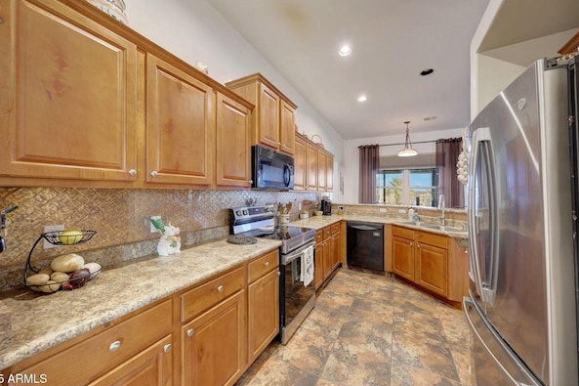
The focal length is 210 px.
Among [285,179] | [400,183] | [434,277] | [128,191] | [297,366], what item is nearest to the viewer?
[128,191]

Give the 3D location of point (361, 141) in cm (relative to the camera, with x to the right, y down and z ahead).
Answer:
(217, -157, 629)

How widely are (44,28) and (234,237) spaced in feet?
5.11

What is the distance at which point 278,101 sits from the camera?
2221 mm

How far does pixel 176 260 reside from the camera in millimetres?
1327

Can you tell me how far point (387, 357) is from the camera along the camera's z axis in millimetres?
1751

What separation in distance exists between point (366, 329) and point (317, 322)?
48cm

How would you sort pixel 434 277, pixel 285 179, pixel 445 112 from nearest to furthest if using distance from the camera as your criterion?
pixel 285 179 < pixel 434 277 < pixel 445 112

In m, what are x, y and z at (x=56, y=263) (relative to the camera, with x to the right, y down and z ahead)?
(-1.03, 0.31, 0.93)

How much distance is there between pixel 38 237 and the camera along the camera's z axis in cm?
99

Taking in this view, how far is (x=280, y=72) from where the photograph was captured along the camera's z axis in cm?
296

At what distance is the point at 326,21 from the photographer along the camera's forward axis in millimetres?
1987

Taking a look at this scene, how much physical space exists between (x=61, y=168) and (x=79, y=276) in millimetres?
472

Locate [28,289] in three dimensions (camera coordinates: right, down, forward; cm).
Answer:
(-112, 41, 91)

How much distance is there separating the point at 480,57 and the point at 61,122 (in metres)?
2.68

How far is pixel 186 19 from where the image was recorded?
1.72 meters

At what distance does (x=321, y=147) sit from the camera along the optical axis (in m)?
3.86

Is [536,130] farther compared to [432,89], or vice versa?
[432,89]

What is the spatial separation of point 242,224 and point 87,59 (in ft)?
5.17

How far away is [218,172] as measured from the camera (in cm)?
157

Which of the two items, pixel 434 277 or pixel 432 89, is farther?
pixel 432 89

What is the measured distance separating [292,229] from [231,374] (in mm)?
1365

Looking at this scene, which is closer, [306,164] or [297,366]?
[297,366]
